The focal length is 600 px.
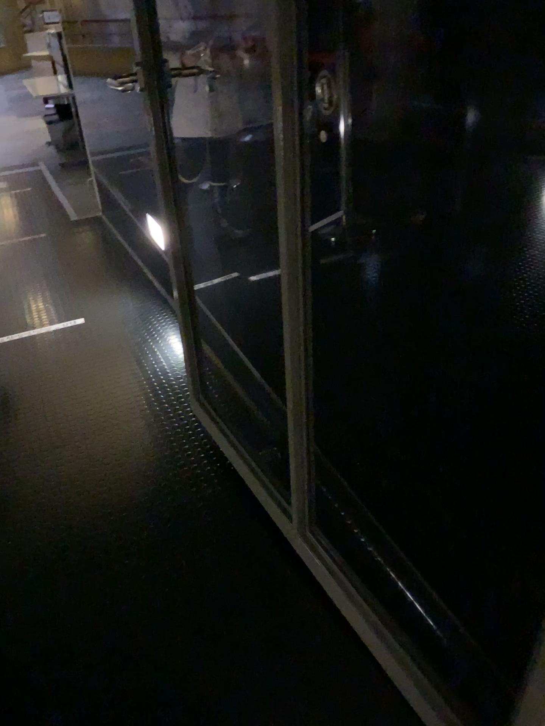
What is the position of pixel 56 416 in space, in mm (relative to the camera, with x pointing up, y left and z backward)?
(-228, 793, -2230)

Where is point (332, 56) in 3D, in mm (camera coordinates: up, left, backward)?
(447, -91, -903)

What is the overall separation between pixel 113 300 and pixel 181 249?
5.32ft

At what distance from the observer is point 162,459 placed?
1.96 m

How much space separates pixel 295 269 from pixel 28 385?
1.74 meters

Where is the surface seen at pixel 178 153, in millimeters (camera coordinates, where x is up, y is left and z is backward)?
(472, 216, -1408)

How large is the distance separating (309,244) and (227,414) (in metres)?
0.91

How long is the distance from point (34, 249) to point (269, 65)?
3375 mm

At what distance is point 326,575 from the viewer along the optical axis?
142 cm

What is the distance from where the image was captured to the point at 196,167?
1.38m

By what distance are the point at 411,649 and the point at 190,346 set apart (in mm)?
1102

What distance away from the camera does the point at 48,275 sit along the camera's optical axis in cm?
354

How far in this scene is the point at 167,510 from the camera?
1.76m

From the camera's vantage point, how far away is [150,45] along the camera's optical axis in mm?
1439

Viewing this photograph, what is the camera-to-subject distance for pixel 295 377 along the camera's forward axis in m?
1.24

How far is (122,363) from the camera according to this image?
2.56 m

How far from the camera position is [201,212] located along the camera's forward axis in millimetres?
1464
